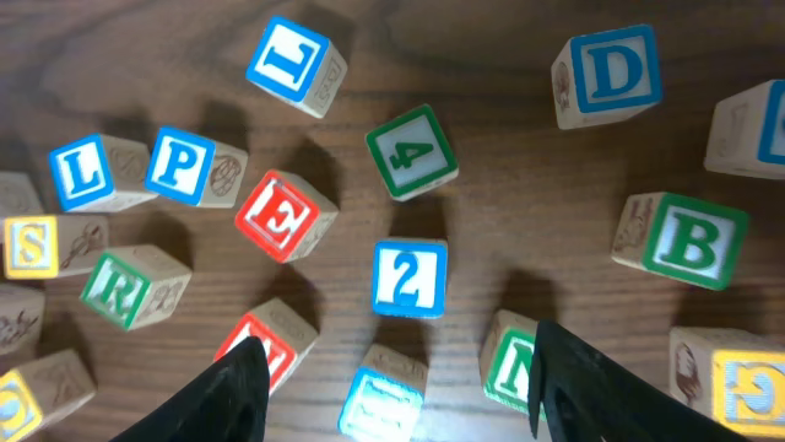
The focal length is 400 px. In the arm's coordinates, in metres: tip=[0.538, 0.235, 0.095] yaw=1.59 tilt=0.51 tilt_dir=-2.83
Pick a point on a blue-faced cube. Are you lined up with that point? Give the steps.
Blue-faced cube: pixel (410, 259)
Going straight down, the gripper lands at: (415, 314)
Gap right in the image ≈ -0.002 m
Gap up in the image ≈ 0.022 m
Image right, in the arm's axes = (cos(yaw), sin(yaw)) = (cos(1.59), sin(1.59)) = (-0.019, 1.000)
Image up, in the arm's axes = (-sin(yaw), cos(yaw)) = (-1.000, -0.019)
Move = gap right × image right + gap up × image up = -0.002 × (-0.019, 1.000) + 0.022 × (-1.000, -0.019) = (-0.022, -0.002) m
New position = tip + move = (0.538, 0.235) + (-0.022, -0.002) = (0.516, 0.233) m
Length of the move = √((-0.022)² + (-0.002)²) = 0.022 m
Lined up (within 0.02 m)? 0.022 ≥ 0.02, so no
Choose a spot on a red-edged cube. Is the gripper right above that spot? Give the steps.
Red-edged cube: pixel (287, 214)
Going straight down, the gripper lands at: (415, 314)
Gap right in the image ≈ -0.054 m
Gap up in the image ≈ 0.041 m
Image right, in the arm's axes = (cos(yaw), sin(yaw)) = (cos(1.59), sin(1.59)) = (-0.019, 1.000)
Image up, in the arm's axes = (-sin(yaw), cos(yaw)) = (-1.000, -0.019)
Move = gap right × image right + gap up × image up = -0.054 × (-0.019, 1.000) + 0.041 × (-1.000, -0.019) = (-0.040, -0.055) m
New position = tip + move = (0.538, 0.235) + (-0.040, -0.055) = (0.498, 0.180) m
Length of the move = √((-0.040)² + (-0.055)²) = 0.068 m
Lined up (within 0.02 m)? 0.068 ≥ 0.02, so no
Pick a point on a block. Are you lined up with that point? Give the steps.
Block: pixel (298, 63)
Going straight down, the gripper lands at: (415, 314)
Gap right in the image ≈ -0.049 m
Gap up in the image ≈ 0.105 m
Image right, in the arm's axes = (cos(yaw), sin(yaw)) = (cos(1.59), sin(1.59)) = (-0.019, 1.000)
Image up, in the arm's axes = (-sin(yaw), cos(yaw)) = (-1.000, -0.019)
Move = gap right × image right + gap up × image up = -0.049 × (-0.019, 1.000) + 0.105 × (-1.000, -0.019) = (-0.104, -0.051) m
New position = tip + move = (0.538, 0.235) + (-0.104, -0.051) = (0.434, 0.184) m
Length of the move = √((-0.104)² + (-0.051)²) = 0.116 m
Lined up (within 0.02 m)? 0.116 ≥ 0.02, so no
